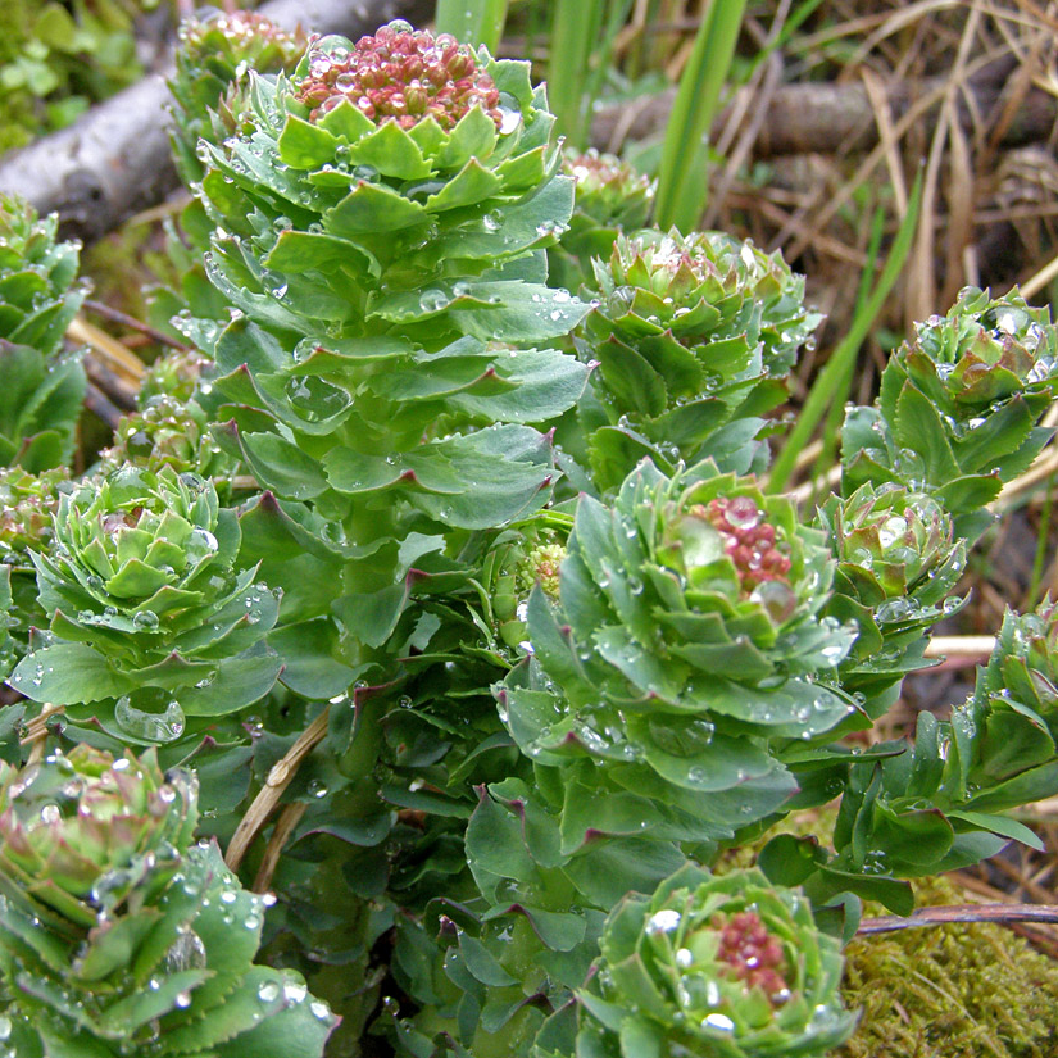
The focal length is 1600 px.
Query: Could you tell me whether the leaf rosette located at <391, 294> would fit into a gap 0.15 meters wide? Write 1 for yes and 0 for no.
Result: 1
Query: Before I pick it up, is the green flower bud located at <681, 649> wider than 0.036 meters? Write 1 for yes and 0 for no.
Result: 1
Query: Can you estimate how wide the brown dry stalk located at <273, 790> actually is?
Result: 0.004 meters
Query: Work out how far the green flower bud located at <681, 649> is from the camera's viewpoint.
Result: 0.220 meters
Query: how long the leaf rosette located at <391, 294> is?
Result: 0.098 meters
Query: Estimate, in the real 3D scene, the distance from the brown dry stalk located at <273, 790> to the green flower bud located at <681, 649>.
Result: 0.097 meters
